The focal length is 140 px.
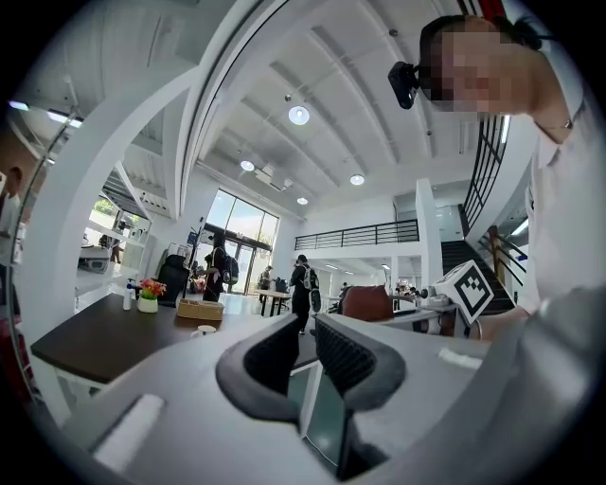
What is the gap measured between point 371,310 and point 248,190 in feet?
23.715

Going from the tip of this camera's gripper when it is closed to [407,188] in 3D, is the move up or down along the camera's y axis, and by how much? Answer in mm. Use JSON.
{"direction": "up", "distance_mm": 1987}

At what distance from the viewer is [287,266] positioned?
7.456 meters

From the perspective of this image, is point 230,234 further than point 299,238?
No

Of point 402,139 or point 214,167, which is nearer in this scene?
point 402,139

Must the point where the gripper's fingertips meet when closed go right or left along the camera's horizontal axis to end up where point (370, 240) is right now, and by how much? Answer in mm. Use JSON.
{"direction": "right", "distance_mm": 2501}

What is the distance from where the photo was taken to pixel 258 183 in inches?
264.71

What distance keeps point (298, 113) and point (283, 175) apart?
3.301 m

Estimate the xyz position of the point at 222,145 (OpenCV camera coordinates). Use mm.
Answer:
(-3481, -4162, 4964)

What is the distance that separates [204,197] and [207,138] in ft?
7.969

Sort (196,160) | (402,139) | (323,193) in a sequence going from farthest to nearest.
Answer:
(323,193) → (196,160) → (402,139)

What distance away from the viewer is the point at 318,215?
7.370 meters

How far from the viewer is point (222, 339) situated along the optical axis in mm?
63

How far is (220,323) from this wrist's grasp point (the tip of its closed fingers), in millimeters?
1038

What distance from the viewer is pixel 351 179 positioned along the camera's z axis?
5152mm

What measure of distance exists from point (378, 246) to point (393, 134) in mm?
3855

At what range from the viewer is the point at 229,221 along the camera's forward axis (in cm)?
618.9

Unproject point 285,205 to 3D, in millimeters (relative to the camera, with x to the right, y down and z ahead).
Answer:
(-1010, -2021, 7628)

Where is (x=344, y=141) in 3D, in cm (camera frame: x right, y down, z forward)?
(139.8, -349.2, 426.4)

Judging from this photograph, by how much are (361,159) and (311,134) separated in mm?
2057

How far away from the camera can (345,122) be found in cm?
362.4

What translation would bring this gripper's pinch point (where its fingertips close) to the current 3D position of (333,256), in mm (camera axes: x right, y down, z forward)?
(1289, 572, 5988)

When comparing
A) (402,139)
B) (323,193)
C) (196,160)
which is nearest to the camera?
(402,139)

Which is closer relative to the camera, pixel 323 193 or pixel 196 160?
pixel 196 160

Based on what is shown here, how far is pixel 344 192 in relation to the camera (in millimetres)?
6380

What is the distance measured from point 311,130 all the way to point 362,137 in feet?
5.620

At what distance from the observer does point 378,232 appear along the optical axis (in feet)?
16.201
